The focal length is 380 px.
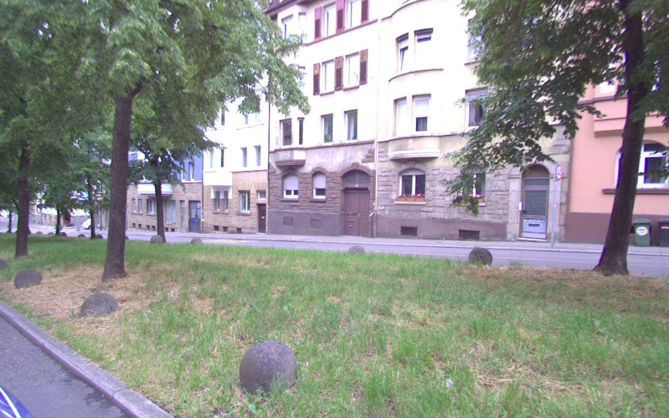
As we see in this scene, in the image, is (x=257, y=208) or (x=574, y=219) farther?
(x=257, y=208)

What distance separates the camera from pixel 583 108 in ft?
15.7

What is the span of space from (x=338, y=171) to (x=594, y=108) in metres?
18.4

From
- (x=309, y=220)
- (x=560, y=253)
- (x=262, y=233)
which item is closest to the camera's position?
(x=560, y=253)

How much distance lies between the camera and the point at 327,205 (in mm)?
23433

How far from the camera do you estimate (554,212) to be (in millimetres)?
15806

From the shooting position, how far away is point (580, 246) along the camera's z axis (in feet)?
49.1

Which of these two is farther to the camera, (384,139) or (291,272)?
(384,139)

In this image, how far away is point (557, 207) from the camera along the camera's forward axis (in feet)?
51.7

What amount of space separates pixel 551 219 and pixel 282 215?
1575 cm

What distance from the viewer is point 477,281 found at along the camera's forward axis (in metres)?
6.32

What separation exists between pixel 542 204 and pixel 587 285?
1164 centimetres

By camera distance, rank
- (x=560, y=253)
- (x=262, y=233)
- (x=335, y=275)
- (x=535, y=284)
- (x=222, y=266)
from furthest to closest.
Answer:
(x=262, y=233) → (x=560, y=253) → (x=222, y=266) → (x=335, y=275) → (x=535, y=284)

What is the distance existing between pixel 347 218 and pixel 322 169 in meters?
3.37

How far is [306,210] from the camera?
80.3 feet

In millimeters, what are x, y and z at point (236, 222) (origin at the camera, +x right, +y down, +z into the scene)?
(-7571, 1011, 29268)

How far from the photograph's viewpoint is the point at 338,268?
8002 mm

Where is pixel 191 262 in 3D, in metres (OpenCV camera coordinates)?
(-3.96, 1.43, 10.40)

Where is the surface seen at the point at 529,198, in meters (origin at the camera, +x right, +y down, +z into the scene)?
(8.25, -0.45, 16.72)

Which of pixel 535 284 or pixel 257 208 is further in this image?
pixel 257 208

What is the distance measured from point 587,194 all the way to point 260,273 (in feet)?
43.8

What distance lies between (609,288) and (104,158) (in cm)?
2247

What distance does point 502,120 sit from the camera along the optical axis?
235 inches
